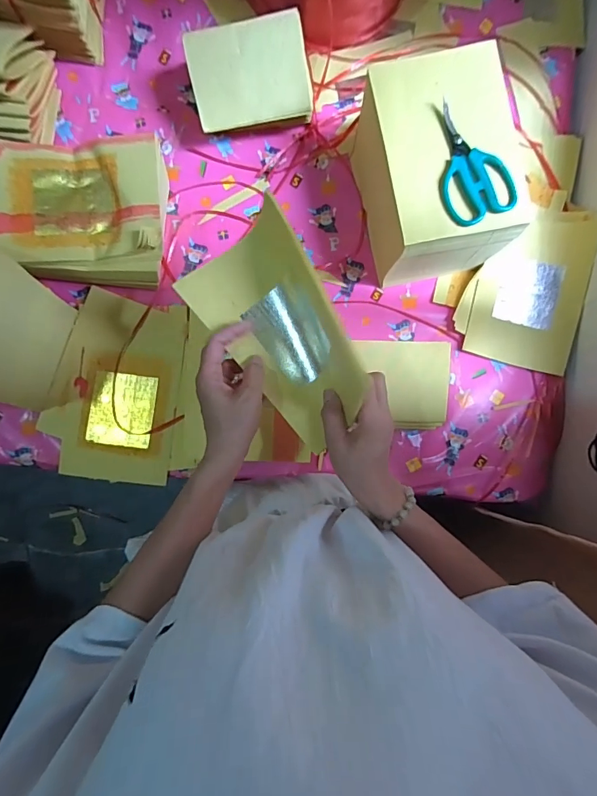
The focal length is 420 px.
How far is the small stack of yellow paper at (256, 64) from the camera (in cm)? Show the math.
Endpoints: (191, 84), (308, 64)
Actual span ~ 17.3 cm
Span in the image = sqrt((308 - 191)**2 + (84 - 64)**2) = 119 px
Distance = focal length * actual span / span in the image = 420 * 17.3 / 119 = 61.1 cm
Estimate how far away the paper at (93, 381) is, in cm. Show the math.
Endpoints: (121, 297), (95, 479)
Actual span ~ 27.7 cm
Span in the image = sqrt((121 - 95)**2 + (479 - 297)**2) = 184 px
Distance = focal length * actual span / span in the image = 420 * 27.7 / 184 = 63.2 cm
